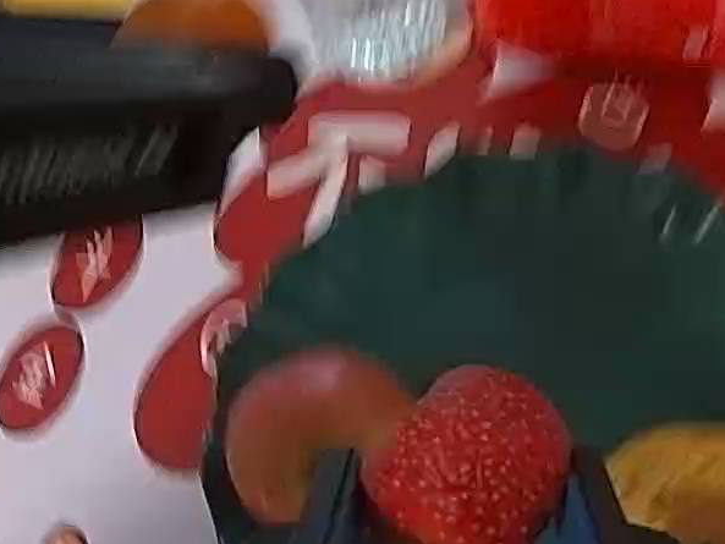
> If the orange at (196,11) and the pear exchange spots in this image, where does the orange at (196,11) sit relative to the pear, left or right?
right
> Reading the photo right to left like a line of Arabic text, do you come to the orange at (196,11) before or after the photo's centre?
after
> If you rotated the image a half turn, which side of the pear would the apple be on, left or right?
right
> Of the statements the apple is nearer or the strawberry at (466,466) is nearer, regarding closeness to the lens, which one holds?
the strawberry is nearer
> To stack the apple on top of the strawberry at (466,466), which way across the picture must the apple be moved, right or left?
right
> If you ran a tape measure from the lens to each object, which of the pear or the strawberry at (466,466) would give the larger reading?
the pear
